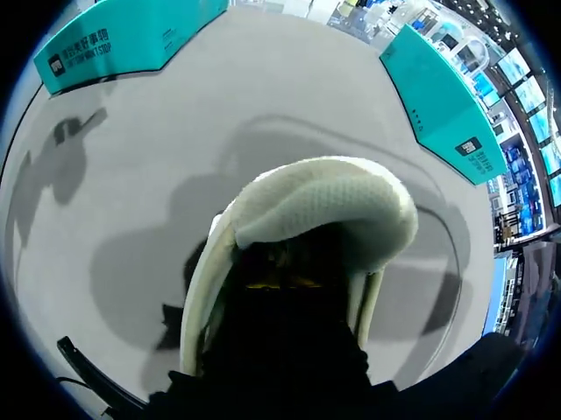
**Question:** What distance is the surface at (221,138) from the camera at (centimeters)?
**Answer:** Approximately 15.8 centimeters.

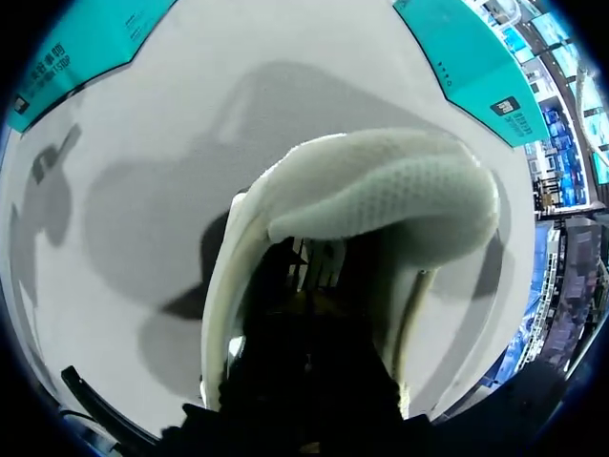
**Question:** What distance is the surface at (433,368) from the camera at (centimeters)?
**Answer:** Approximately 18.8 centimeters.

